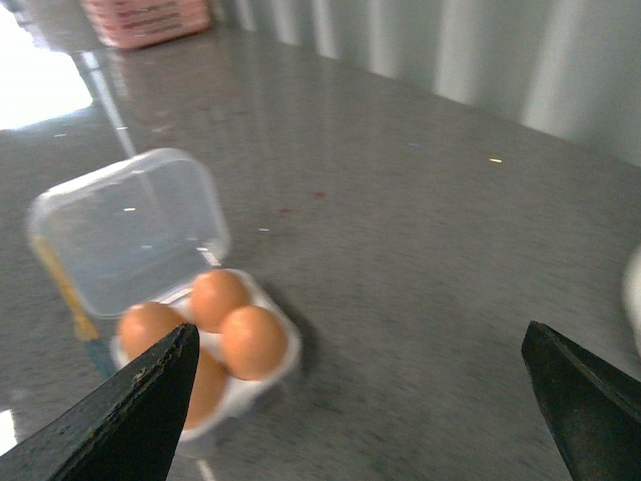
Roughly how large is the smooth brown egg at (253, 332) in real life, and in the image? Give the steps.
Physical size ≈ 4.3 cm
Opposite edges: (253, 306), (253, 379)
Apparent size = 379 - 306 = 73 px
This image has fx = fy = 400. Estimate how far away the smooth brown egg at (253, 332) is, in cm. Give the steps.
Distance from the camera = focal length * physical size / apparent size = 400 * 4.3 / 73 = 23.6 cm
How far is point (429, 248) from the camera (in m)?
0.35
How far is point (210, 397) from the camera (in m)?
0.22
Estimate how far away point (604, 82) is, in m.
0.42
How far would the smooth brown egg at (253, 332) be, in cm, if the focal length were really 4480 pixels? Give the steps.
Distance from the camera = focal length * physical size / apparent size = 4480 * 4.3 / 73 = 263.9 cm
